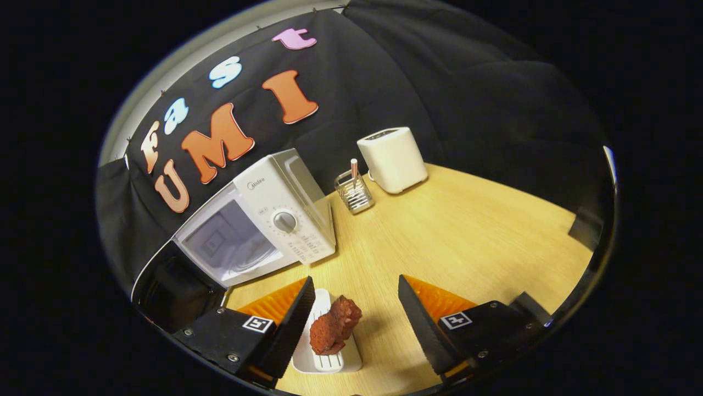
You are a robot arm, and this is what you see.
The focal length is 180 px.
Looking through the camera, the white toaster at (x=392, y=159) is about three hundred seventy-two millimetres away.
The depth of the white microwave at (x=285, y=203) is two hundred sixty-one millimetres.
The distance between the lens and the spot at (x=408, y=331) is one hundred thirty-seven millimetres.
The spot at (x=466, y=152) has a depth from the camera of six hundred thirty-seven millimetres.
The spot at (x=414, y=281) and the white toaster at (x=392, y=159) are three hundred eight millimetres apart.
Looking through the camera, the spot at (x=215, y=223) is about four hundred sixty-four millimetres away.
